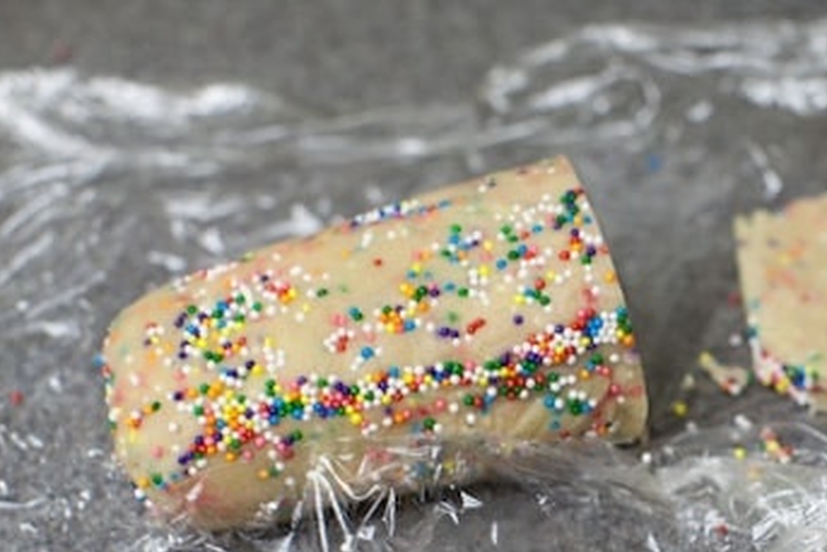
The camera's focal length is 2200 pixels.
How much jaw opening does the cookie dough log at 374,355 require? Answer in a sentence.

Measured across, the cookie dough log at 374,355 comes to 5.2 cm.

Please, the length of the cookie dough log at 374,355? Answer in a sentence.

The estimated length of the cookie dough log at 374,355 is 10.1 cm.

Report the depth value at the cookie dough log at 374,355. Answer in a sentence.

The depth of the cookie dough log at 374,355 is 41.9 cm.

